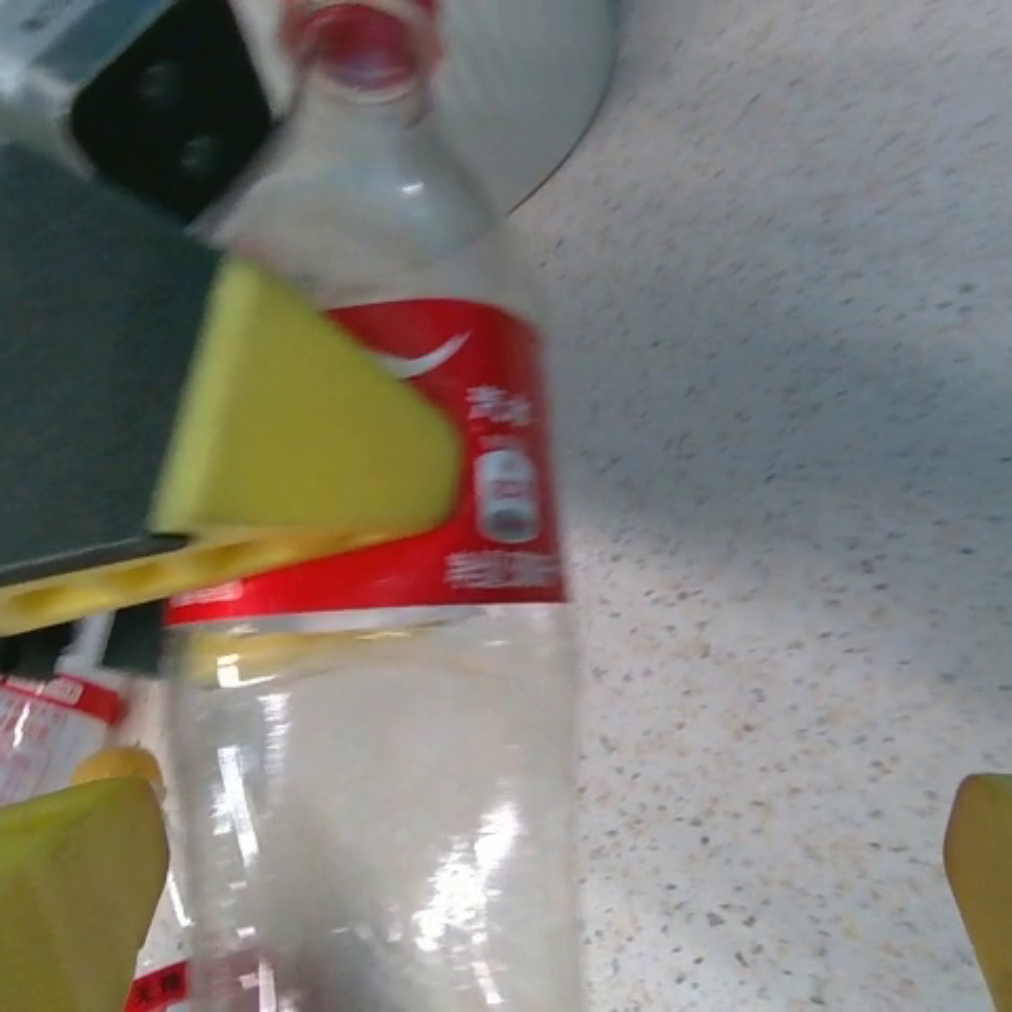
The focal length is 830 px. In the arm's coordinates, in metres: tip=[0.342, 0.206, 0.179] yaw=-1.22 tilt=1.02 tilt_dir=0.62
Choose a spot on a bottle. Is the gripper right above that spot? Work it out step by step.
Bottle: pixel (372, 722)
Spot straight below the gripper: (789, 904)
Offset right in the image ≈ -0.031 m
Offset up in the image ≈ 0.017 m
Image right, in the arm's axes = (cos(yaw), sin(yaw)) = (cos(-1.22), sin(-1.22)) = (0.344, -0.939)
Image up, in the arm's axes = (-sin(yaw), cos(yaw)) = (0.939, 0.344)
Move = offset right * image right + offset up * image up = -0.031 * (0.344, -0.939) + 0.017 * (0.939, 0.344) = (0.005, 0.035) m
Target = tip + move = (0.342, 0.206) + (0.005, 0.035) = (0.347, 0.241) m
Distance to move = sqrt(0.005^2 + 0.035^2) = 0.035 m
Lined up (within 0.02 m)? 0.035 >= 0.02, so no
